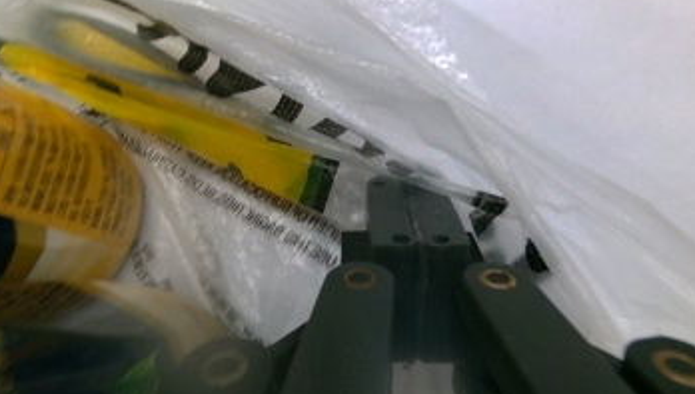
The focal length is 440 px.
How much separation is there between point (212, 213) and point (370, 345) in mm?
68

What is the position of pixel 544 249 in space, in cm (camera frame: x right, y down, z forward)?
(5.0, 1.3, 11.0)

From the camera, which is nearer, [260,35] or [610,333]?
[610,333]

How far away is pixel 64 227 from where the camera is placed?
0.102m

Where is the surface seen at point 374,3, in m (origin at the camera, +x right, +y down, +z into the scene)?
(0.009, -0.061, 0.135)

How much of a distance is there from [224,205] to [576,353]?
0.086 m

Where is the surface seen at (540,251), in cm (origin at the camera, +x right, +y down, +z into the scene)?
(5.0, 1.4, 11.0)

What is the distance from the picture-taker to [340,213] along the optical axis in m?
0.114

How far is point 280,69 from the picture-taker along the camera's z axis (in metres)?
0.132

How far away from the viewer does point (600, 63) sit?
0.413ft

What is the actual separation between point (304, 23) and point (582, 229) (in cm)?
10.2

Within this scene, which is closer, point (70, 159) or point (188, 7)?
point (70, 159)

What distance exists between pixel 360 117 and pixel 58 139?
0.250ft

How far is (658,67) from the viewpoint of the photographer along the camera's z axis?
12.0cm

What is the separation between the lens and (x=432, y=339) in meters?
0.081

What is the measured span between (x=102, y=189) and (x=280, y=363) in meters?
0.079

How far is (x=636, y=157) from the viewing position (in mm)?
122

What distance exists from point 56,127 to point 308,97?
0.063 metres

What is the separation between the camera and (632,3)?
0.122 metres

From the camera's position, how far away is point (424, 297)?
3.18 inches
